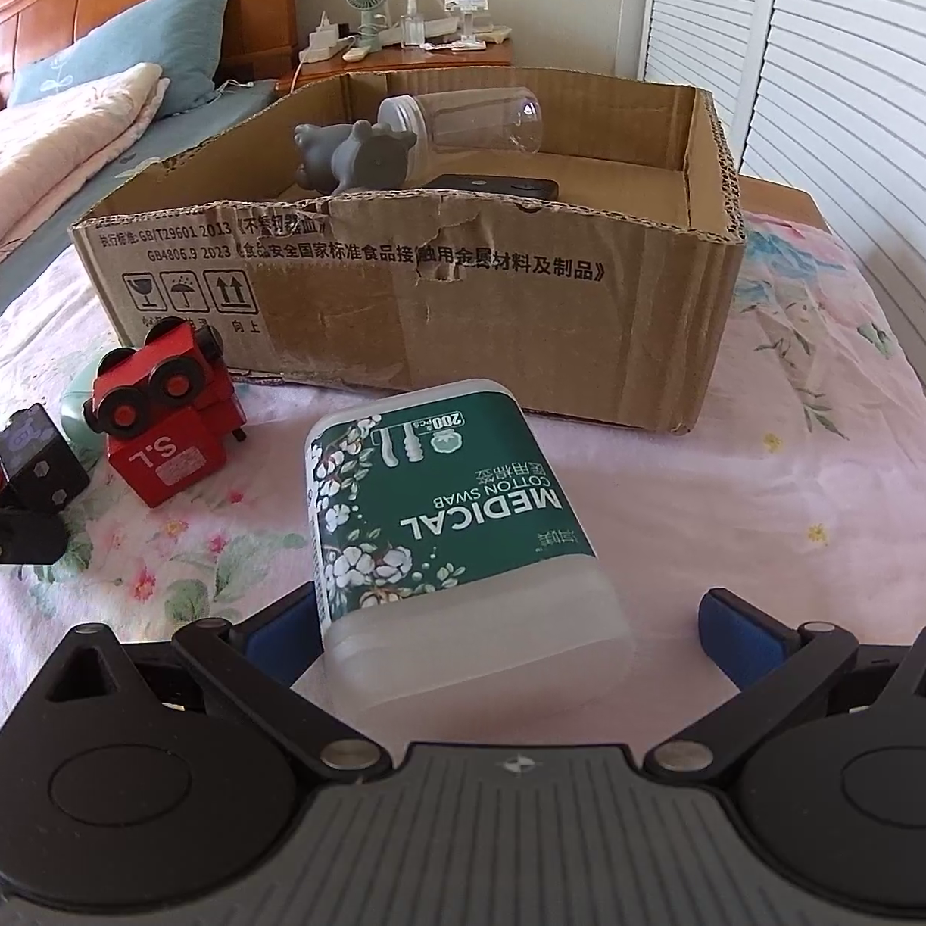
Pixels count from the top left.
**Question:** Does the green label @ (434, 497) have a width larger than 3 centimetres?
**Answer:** Yes

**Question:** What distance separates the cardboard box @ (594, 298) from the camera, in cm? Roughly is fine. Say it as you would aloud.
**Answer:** Fifteen centimetres

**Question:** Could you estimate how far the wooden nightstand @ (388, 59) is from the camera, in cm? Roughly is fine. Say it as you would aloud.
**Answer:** Ninety-one centimetres

